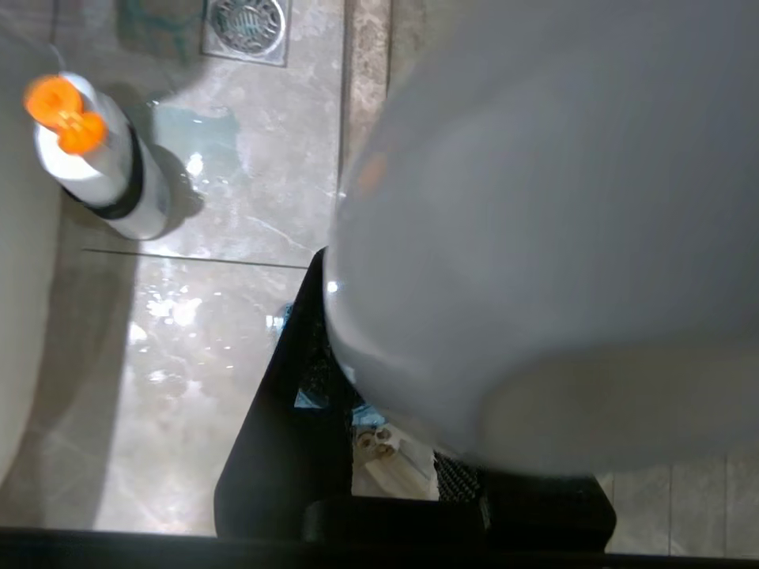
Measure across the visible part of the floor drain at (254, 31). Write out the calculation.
True size: about 10.0 cm
Opposite edges: (204, 28), (287, 33)
Size in the image = sqrt((287 - 204)^2 + (33 - 28)^2) = 83 px
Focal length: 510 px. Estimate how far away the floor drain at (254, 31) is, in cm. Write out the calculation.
Distance from the camera = focal length * true size / size in the image = 510 * 10.0 / 83 = 61.4 cm
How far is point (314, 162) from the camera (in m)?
0.62
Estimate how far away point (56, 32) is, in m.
0.57
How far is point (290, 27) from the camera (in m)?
0.63
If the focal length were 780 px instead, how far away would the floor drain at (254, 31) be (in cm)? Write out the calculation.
Distance from the camera = focal length * true size / size in the image = 780 * 10.0 / 83 = 94.0 cm
